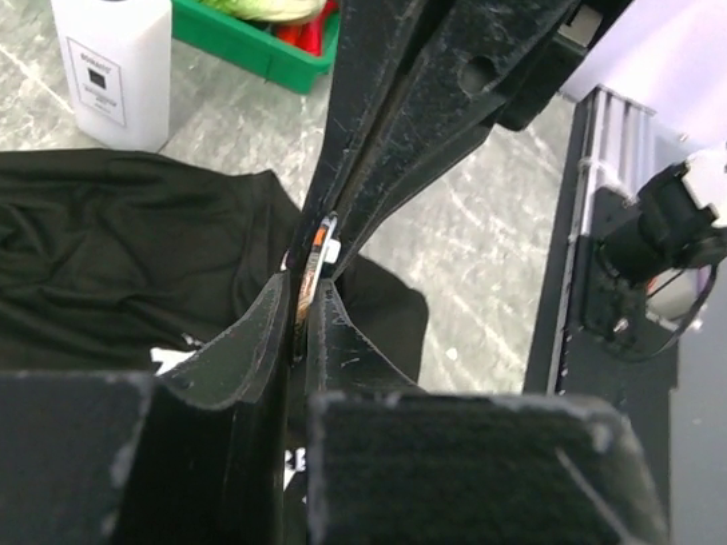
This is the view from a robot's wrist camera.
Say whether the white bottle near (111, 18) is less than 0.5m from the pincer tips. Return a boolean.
true
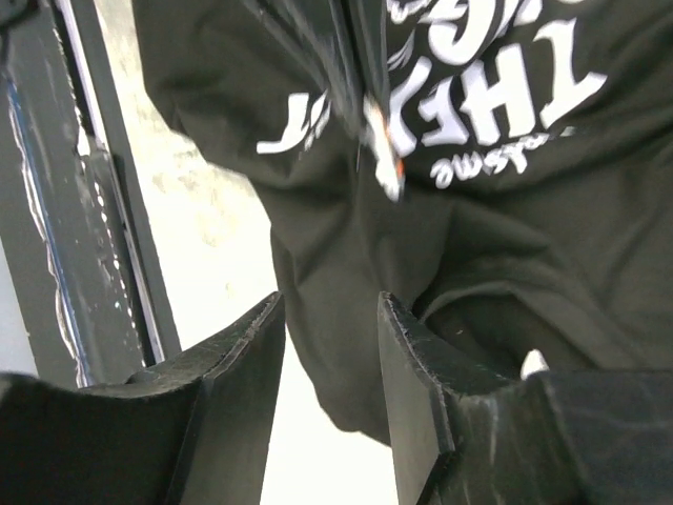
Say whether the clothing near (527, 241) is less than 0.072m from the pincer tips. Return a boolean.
false
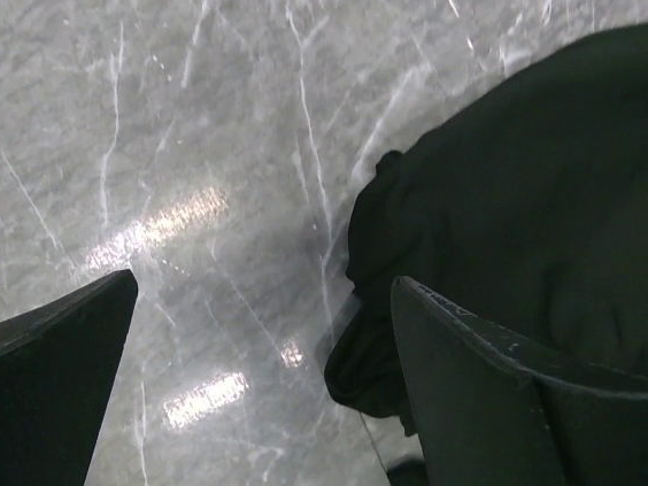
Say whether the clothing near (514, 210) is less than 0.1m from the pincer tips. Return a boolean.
false
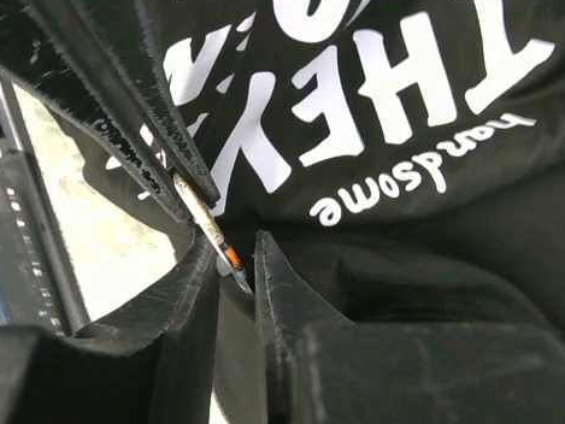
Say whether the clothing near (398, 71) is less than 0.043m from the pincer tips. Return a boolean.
false
